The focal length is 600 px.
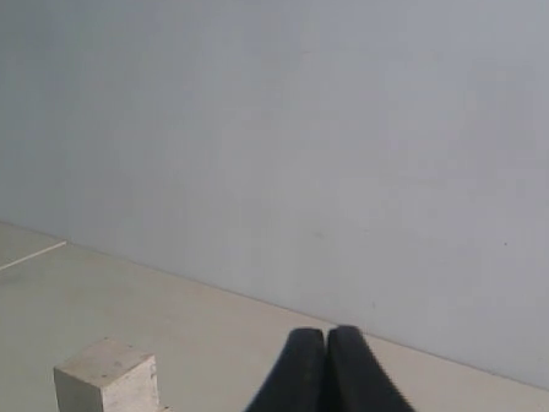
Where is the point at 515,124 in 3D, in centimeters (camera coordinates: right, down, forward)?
(25.0, -8.5, 61.5)

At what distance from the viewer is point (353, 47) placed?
693 mm

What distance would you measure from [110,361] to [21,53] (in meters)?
0.829

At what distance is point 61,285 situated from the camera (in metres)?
0.958

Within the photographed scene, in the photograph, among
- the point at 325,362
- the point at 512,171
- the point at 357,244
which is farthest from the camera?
the point at 357,244

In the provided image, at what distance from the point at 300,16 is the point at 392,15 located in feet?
0.389

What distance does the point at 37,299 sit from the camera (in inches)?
36.12

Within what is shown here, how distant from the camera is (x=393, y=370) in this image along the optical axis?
2.378ft

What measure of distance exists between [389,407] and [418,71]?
0.616 m

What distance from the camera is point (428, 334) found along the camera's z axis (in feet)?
2.472

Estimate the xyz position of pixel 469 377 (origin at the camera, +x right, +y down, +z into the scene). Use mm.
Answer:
(233, 204, 709)

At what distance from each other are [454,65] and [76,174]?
2.238ft

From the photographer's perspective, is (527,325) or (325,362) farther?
(527,325)

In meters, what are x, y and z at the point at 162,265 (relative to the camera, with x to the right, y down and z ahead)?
(-0.182, 0.097, 1.004)

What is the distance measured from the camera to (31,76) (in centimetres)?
104.4

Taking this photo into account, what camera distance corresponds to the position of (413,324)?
762 millimetres

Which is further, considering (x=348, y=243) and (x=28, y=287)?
(x=28, y=287)

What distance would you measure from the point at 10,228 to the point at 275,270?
1.941 feet

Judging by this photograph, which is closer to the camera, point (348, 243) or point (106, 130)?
point (348, 243)

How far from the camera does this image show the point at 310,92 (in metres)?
0.746

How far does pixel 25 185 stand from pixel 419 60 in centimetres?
80.2

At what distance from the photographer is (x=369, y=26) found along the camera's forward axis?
0.674 m

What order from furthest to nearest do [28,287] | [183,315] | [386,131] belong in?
[28,287] → [183,315] → [386,131]
